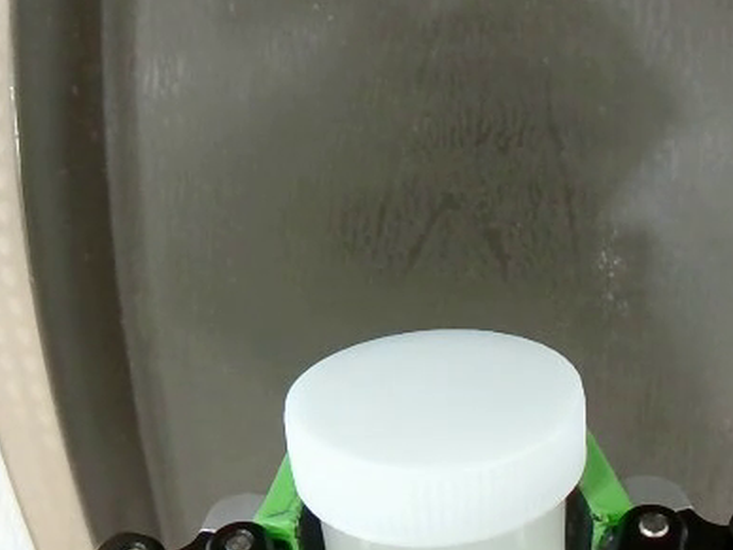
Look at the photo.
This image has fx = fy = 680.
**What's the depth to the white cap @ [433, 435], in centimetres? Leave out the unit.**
11.4

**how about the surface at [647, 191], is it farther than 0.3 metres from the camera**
no

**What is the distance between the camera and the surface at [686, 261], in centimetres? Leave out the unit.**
18.8

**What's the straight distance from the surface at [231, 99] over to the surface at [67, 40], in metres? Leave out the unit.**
0.051

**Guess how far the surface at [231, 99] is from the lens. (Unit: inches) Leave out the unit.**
7.5

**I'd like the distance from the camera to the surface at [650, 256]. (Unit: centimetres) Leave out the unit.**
18.9

